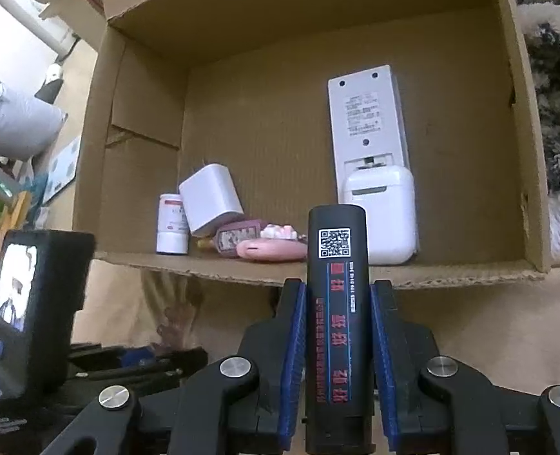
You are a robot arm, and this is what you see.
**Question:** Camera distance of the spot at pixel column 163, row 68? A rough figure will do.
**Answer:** Looks like 13 inches.

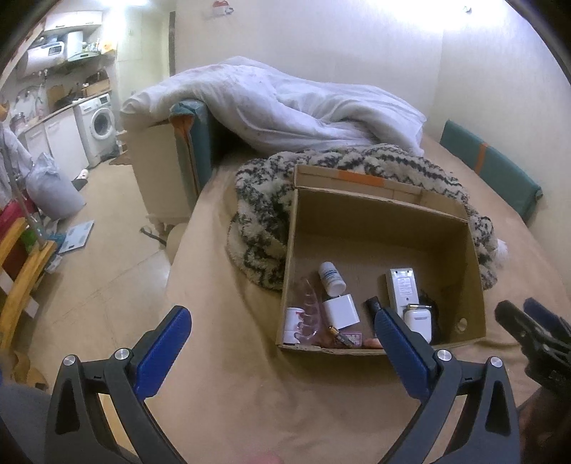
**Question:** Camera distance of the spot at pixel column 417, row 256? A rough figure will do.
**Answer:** Looks like 13 inches.

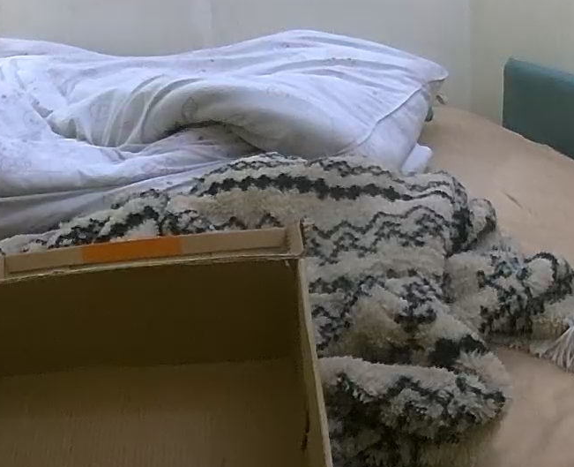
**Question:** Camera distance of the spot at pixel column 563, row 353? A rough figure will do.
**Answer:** Looks like 18 inches.

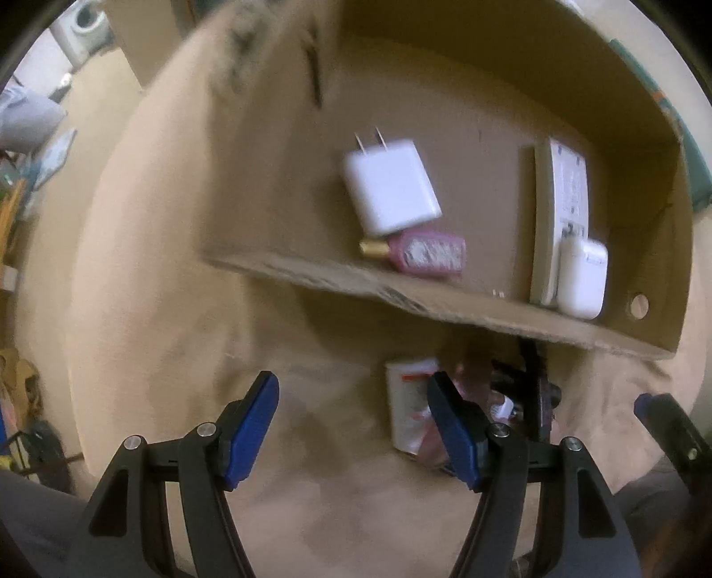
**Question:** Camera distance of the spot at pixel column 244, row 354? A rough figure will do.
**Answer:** Looks like 5 inches.

